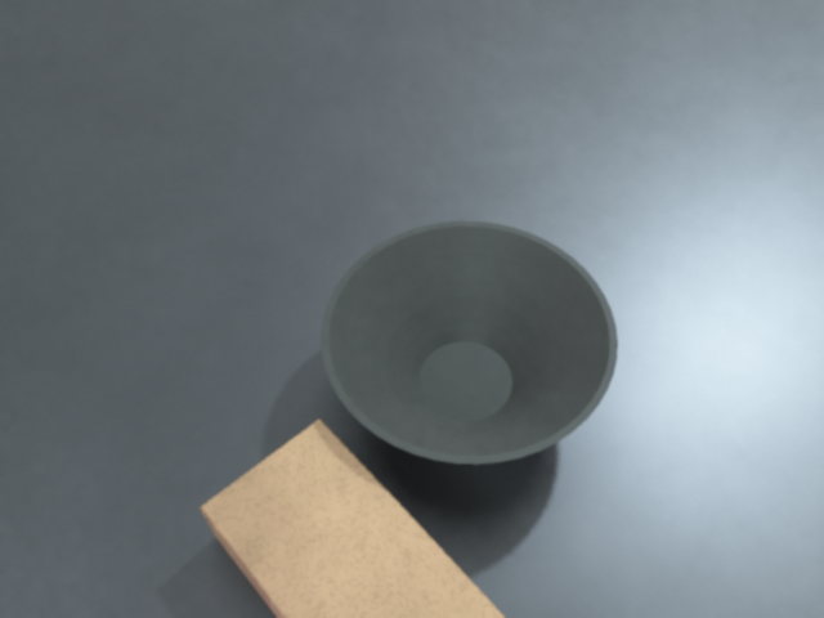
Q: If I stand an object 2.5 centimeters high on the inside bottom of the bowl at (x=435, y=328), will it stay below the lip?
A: Yes
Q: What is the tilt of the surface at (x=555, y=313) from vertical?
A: 43°
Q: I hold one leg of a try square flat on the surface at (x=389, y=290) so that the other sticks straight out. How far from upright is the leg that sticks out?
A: 47°
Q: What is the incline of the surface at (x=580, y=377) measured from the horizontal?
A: 47°
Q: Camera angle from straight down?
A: 37°
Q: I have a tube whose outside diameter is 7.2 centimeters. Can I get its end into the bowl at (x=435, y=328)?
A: Yes
